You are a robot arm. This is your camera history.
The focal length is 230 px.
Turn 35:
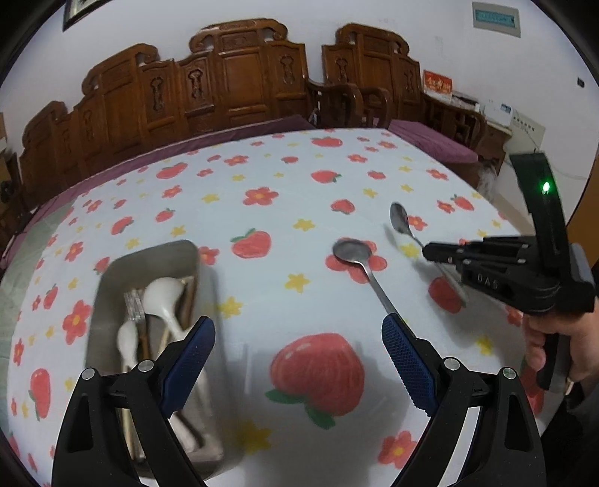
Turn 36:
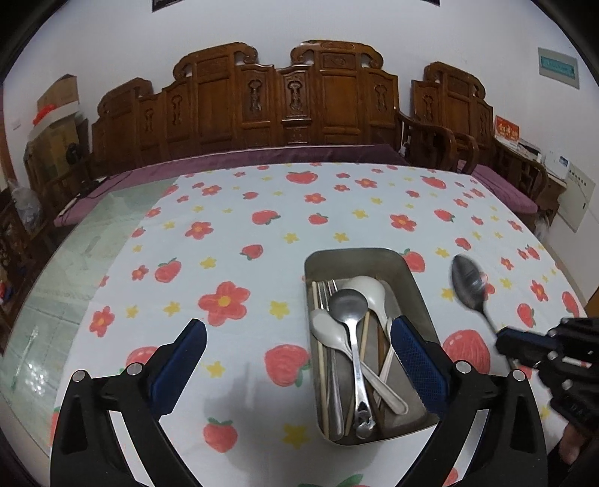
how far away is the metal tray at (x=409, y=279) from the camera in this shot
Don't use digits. Ten inches.
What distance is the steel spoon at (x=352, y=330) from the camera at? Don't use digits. Nine inches.
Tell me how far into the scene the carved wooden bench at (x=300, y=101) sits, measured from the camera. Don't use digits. Forty-one inches.
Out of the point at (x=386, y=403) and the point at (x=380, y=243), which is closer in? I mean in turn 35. The point at (x=386, y=403).
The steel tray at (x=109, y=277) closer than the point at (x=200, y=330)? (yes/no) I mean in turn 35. No.
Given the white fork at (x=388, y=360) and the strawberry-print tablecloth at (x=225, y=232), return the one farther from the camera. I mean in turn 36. The strawberry-print tablecloth.
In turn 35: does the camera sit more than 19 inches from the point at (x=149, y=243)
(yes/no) No.
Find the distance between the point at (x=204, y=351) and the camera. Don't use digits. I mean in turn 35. Four inches.
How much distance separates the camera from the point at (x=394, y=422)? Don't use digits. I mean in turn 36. Six inches.
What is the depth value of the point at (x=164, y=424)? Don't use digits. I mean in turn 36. Six inches.
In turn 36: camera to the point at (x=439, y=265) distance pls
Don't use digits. Thirteen inches.
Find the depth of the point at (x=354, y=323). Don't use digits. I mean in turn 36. Nine inches.
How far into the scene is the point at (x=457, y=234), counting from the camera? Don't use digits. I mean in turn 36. Fifteen inches.
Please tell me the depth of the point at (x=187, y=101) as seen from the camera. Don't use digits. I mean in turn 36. Forty inches.
